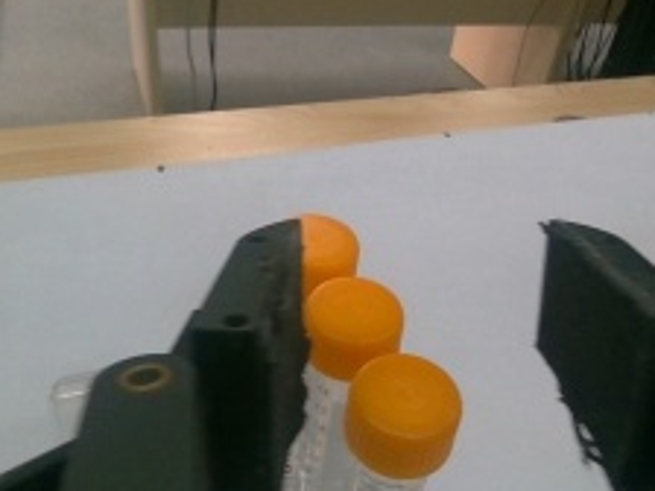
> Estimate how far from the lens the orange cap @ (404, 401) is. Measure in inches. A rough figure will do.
4 inches.
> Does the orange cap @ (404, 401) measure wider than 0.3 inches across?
Yes.
